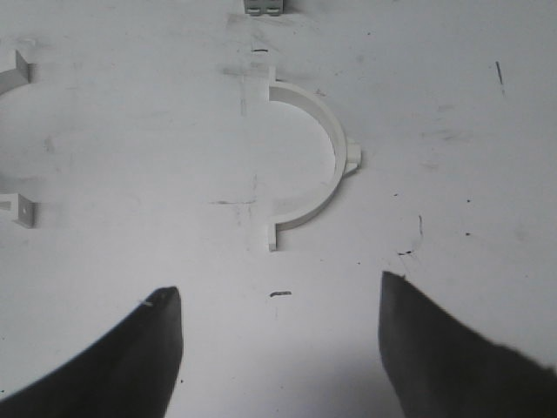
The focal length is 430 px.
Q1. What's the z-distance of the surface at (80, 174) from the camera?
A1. I'd estimate 343 mm.

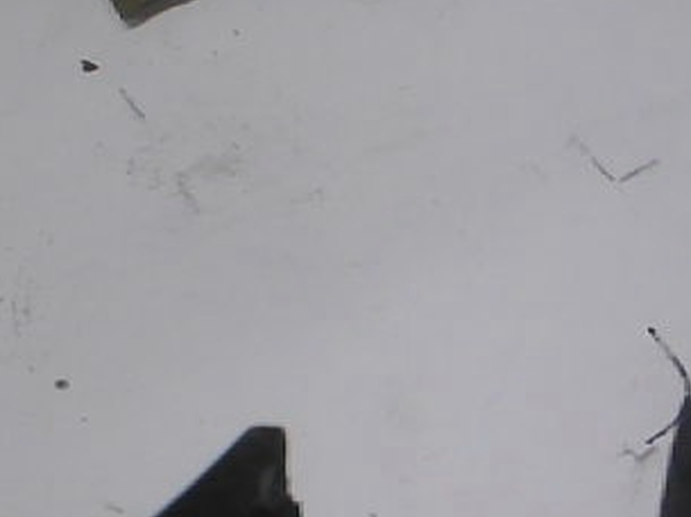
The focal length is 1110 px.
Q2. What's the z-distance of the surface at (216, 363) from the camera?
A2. I'd estimate 394 mm.

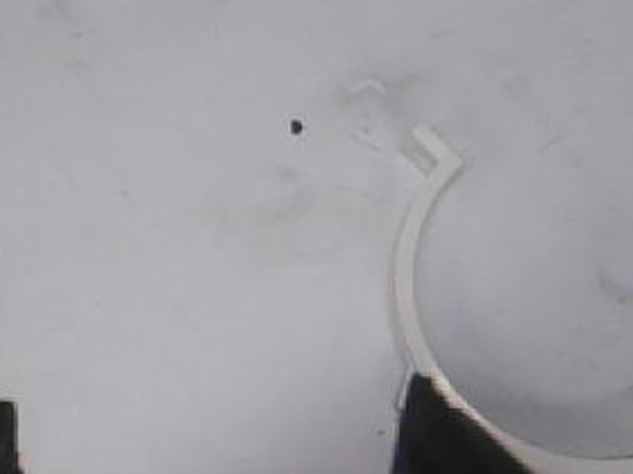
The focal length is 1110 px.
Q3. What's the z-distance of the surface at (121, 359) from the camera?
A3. I'd estimate 362 mm.

